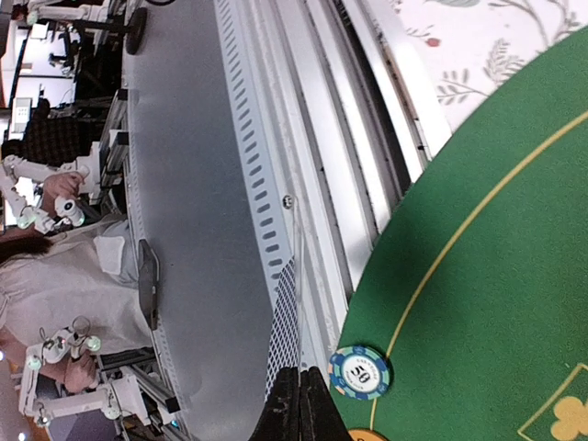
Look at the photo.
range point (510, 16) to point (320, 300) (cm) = 21.4
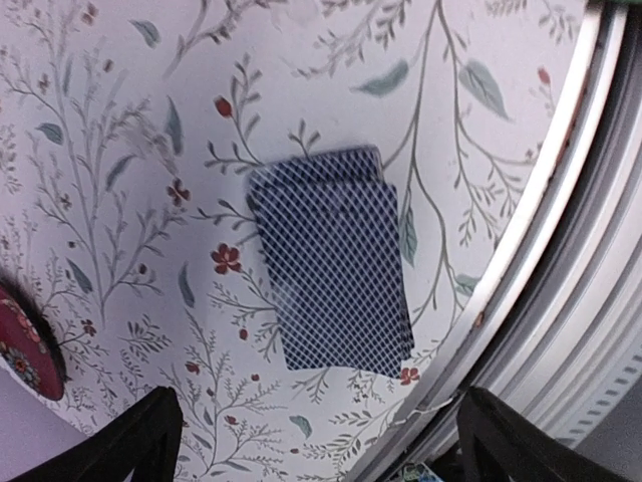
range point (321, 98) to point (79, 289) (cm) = 23.0
